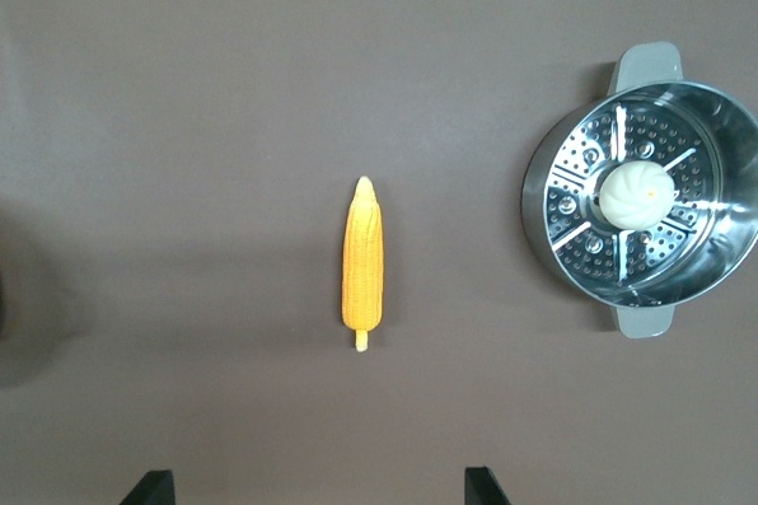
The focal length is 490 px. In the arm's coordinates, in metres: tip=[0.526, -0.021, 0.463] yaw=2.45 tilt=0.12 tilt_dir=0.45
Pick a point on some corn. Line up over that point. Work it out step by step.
Corn: at (363, 269)
Spot straight below the gripper: (359, 268)
Error right in the image ≈ 0.004 m
Error up in the image ≈ 0.000 m
Image right, in the arm's axes = (cos(yaw), sin(yaw)) = (cos(2.45), sin(2.45)) = (-0.770, 0.638)
Image up, in the arm's axes = (-sin(yaw), cos(yaw)) = (-0.638, -0.770)
Move = error right · image right + error up · image up = 0.004 · (-0.770, 0.638) + 0.000 · (-0.638, -0.770) = (-0.003, 0.003) m
Target = tip + move = (0.526, -0.021) + (-0.003, 0.003) = (0.523, -0.018) m
Distance to move = √((-0.003)² + 0.003²) = 0.004 m
Lined up before moving (within 0.02 m)? 0.004 < 0.02, so yes
